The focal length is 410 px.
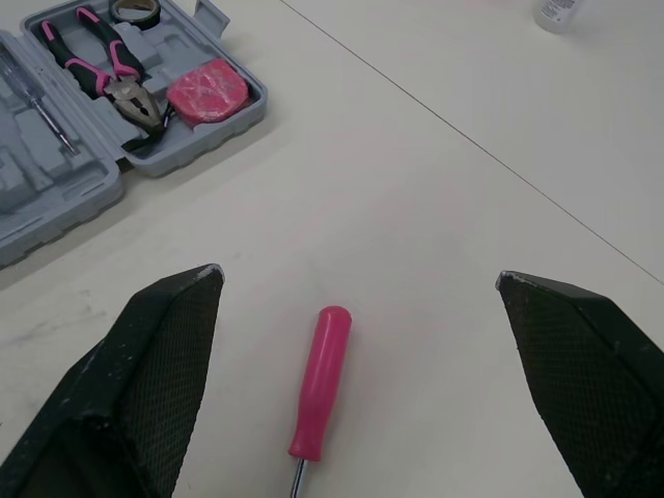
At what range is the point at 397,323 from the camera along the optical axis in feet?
0.854

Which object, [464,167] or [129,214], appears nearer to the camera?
[129,214]

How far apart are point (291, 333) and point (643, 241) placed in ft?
0.916

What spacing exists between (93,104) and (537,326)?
1.100 feet

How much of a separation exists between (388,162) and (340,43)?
15.0cm

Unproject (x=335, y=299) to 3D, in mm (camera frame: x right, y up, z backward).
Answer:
(1, -30, -266)

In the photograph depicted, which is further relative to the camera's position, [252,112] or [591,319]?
[252,112]

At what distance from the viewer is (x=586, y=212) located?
322 millimetres

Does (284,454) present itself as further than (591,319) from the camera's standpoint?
Yes

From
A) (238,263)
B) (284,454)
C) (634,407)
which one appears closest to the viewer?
(634,407)

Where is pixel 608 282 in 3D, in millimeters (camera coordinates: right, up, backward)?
(198, -22, -292)

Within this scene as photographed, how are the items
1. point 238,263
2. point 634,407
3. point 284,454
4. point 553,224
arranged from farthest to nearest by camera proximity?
point 553,224, point 238,263, point 284,454, point 634,407

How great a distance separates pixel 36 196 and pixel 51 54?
0.134 meters

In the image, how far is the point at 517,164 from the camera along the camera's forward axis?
0.338m

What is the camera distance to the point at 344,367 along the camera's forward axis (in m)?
0.245

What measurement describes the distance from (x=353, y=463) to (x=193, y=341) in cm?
17.5

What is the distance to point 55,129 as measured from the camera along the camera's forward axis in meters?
0.290

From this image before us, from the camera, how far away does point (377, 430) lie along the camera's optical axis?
9.06 inches

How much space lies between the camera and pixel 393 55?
391mm

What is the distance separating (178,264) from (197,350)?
201 millimetres

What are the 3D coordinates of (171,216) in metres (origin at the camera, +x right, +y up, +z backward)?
(-0.113, 0.025, -0.285)

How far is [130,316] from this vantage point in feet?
0.222

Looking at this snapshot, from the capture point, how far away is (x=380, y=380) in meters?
0.243
